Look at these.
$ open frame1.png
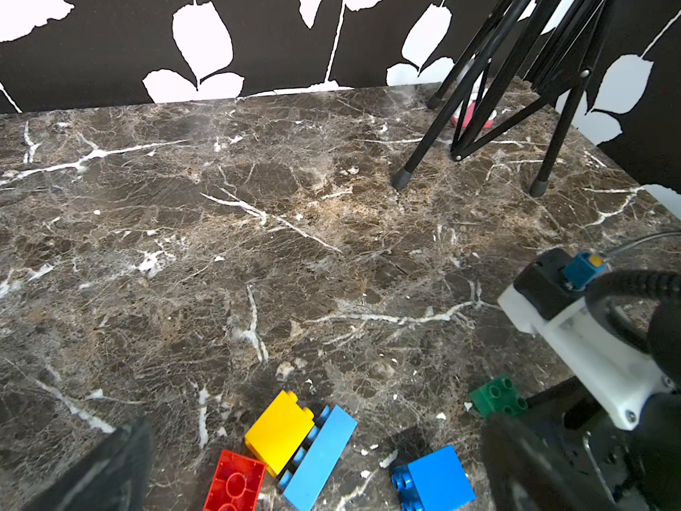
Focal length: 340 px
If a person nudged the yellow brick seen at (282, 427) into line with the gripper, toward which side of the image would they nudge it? right
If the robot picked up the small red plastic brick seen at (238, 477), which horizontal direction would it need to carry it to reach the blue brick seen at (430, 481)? right
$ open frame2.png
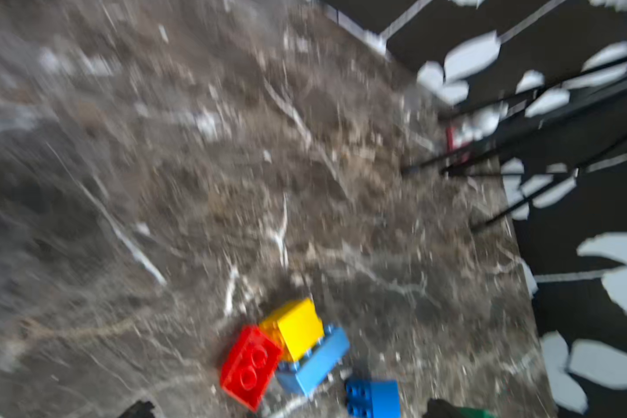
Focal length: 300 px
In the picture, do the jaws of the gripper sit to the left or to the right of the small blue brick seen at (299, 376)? left
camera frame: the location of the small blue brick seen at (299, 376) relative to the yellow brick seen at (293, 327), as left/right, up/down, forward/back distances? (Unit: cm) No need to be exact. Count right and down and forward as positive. +0, +3, -1
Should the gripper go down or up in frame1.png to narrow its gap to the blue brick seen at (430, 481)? down
